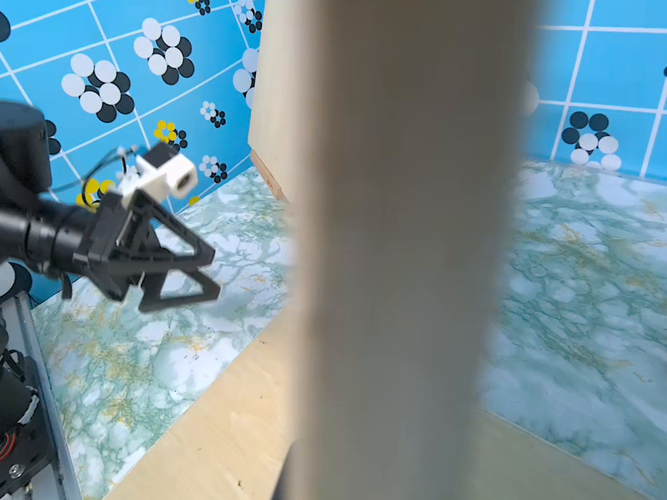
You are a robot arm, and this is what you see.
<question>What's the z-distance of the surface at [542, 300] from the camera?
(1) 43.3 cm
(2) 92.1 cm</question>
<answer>1</answer>
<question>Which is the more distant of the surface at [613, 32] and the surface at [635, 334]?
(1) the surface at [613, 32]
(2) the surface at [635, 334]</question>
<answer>1</answer>
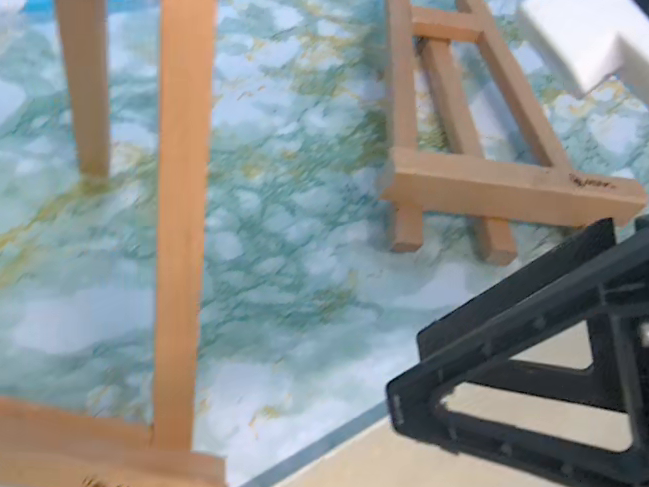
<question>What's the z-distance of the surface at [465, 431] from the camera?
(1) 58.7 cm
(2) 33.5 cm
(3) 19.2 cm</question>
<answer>3</answer>
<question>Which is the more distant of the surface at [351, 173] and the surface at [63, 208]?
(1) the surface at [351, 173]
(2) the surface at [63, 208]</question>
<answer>1</answer>
